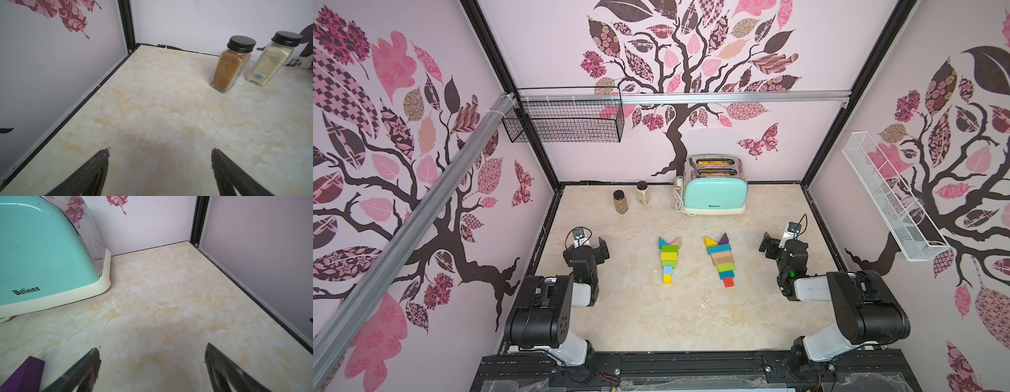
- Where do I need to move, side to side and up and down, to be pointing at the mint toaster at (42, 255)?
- 188 millimetres to the left / 55 millimetres up
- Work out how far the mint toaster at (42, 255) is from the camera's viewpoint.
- 184 millimetres
